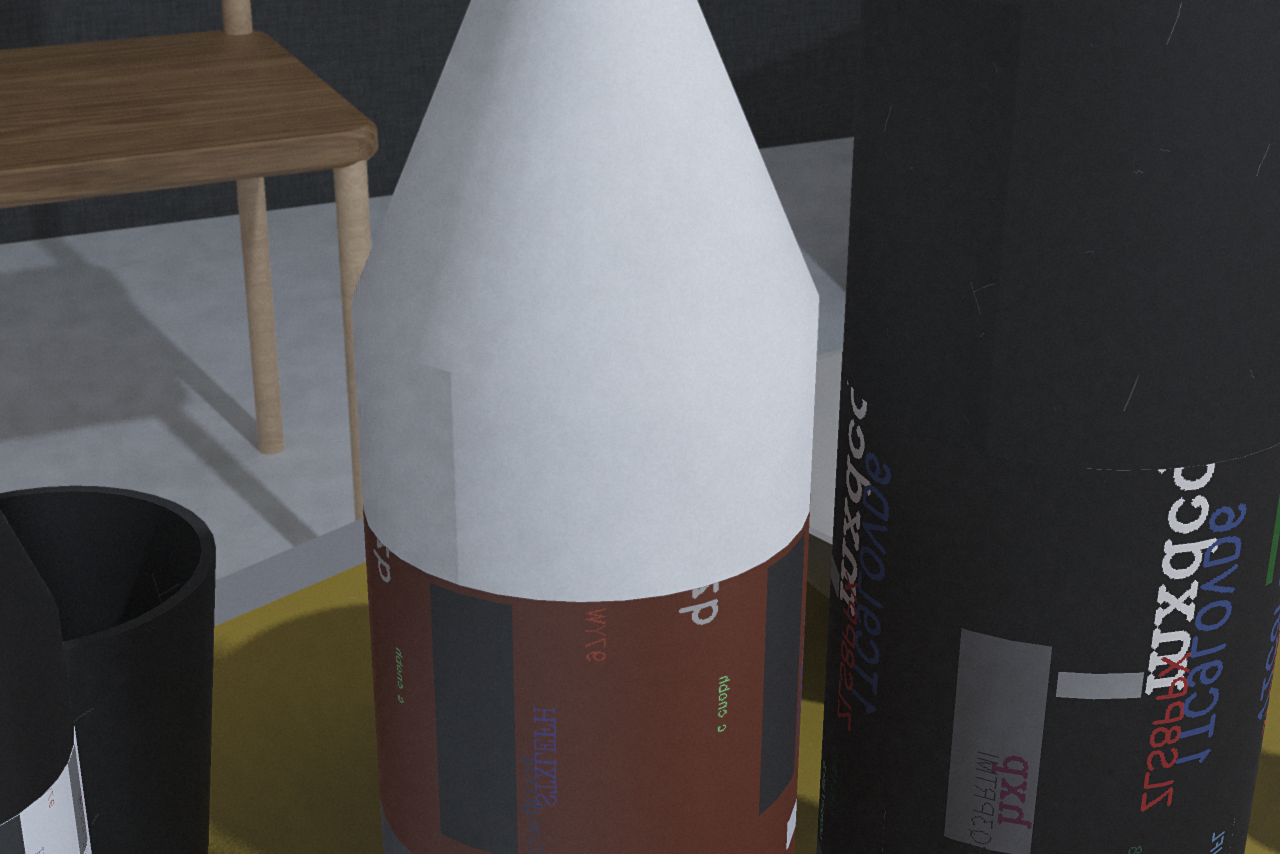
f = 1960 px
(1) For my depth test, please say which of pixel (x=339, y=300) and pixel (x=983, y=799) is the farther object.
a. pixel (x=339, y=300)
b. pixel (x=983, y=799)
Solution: a
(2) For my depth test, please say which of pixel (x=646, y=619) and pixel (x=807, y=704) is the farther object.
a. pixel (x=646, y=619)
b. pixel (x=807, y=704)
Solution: b
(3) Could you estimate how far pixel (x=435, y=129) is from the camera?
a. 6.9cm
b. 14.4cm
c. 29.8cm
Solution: c
